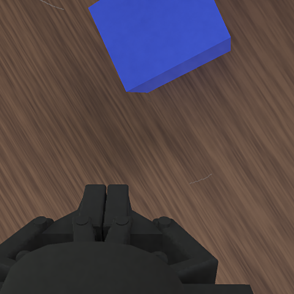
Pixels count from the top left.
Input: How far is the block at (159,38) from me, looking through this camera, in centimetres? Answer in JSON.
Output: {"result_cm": 13.9}
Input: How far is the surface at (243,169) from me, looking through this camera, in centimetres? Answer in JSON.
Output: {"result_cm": 18.0}
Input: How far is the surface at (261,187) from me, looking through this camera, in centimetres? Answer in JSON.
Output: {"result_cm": 17.9}
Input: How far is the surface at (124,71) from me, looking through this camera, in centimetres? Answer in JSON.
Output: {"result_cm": 14.5}
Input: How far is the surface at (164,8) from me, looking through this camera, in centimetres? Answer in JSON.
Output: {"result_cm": 13.7}
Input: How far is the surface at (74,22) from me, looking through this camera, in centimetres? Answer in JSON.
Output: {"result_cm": 19.1}
